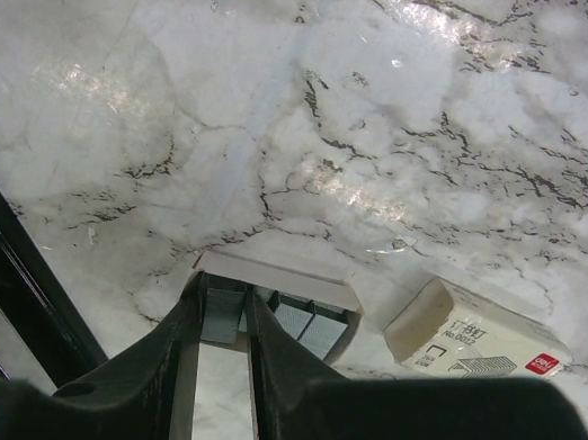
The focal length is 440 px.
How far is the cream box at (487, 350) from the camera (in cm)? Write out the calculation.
True size ≈ 5.7 cm
Opposite edges: (400, 311), (547, 377)
Size in the image = sqrt((547 - 400)^2 + (377 - 311)^2) = 161 px
Distance from the camera = focal length * true size / size in the image = 440 * 5.7 / 161 = 15.6 cm
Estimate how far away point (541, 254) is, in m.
0.148
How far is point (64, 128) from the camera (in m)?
0.125
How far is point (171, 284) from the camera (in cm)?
15.5
